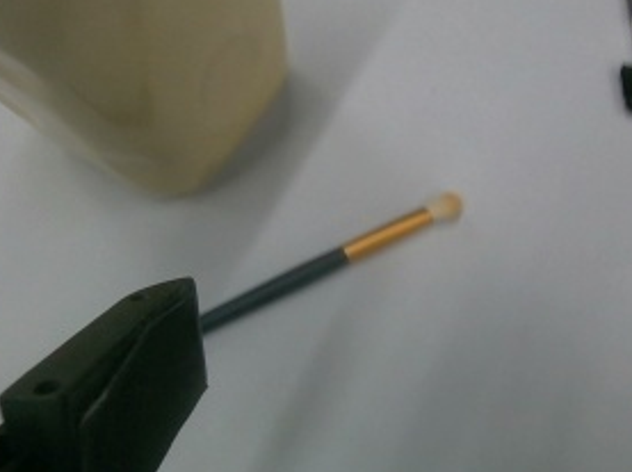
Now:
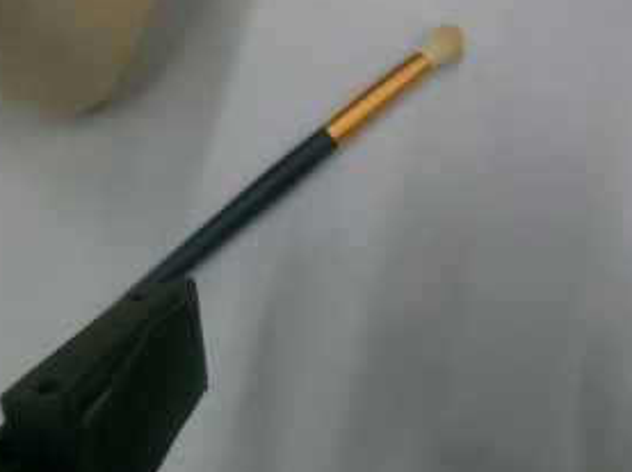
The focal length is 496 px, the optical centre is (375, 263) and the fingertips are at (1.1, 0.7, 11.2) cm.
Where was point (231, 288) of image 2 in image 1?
[244, 350]
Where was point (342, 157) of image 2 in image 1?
[352, 270]
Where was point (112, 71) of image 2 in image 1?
[201, 174]
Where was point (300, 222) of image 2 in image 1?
[311, 311]
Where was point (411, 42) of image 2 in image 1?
[423, 198]
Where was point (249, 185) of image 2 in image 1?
[277, 276]
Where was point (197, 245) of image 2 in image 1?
[227, 311]
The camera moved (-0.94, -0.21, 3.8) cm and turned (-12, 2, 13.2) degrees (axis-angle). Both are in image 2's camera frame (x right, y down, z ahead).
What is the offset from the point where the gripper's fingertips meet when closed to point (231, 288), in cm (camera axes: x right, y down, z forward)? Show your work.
Same point in image 1: (244, 350)
Lens distortion: small
Corrected for the turn = (244, 350) rotated by (12, -2, -13.2) degrees = (240, 276)
Shift in y = 276 − 288 = -12 px
Pixels from centre = 276 − 263 = 13 px
Depth = (focal length × move down − pixels from centre × move ahead) / shift = (496 × (-0.21) − 13 × 3.8) / (-12) = (-104.16 − 49.4) / (-12) = -153.56 / (-12) = 12.8 cm
Right of the camera = (x − centre x) × depth / focal length = (231 − 375) × 12.8 / 496 = -3.7 cm
Down from the camera = (y − centre y) × depth / focal length = (288 − 263) × 12.8 / 496 = 0.6 cm
From the fingertips = (right, down, depth) − fingertips = (-3.7, 0.6, 12.8) − (1.1, 0.7, 11.2) = (-4.8, -0.1, 1.6) cm
Would closing now pinch that exact spot? maybe
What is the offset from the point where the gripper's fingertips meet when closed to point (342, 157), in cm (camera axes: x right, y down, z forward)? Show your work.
Same point in image 1: (352, 270)
Lens distortion: small
Corrected for the turn = (352, 270) rotated by (12, -2, -13.2) degrees = (324, 173)
Shift in x = 324 − 342 = -18 px
Pixels from centre = 324 − 375 = -51 px
Depth = (focal length × move right − pixels from centre × move ahead) / shift = (496 × (-0.94) − (-51) × 3.8) / (-18) = (-466.24 − (-193.8)) / (-18) = -272.44 / (-18) = 15.1 cm
Right of the camera = (x − centre x) × depth / focal length = (342 − 375) × 15.1 / 496 = -1.0 cm
Down from the camera = (y − centre y) × depth / focal length = (157 − 263) × 15.1 / 496 = -3.2 cm
From the fingertips = (right, down, depth) − fingertips = (-1.0, -3.2, 15.1) − (1.1, 0.7, 11.2) = (-2.1, -3.9, 3.9) cm
Would closing now pinch that exact spot? no
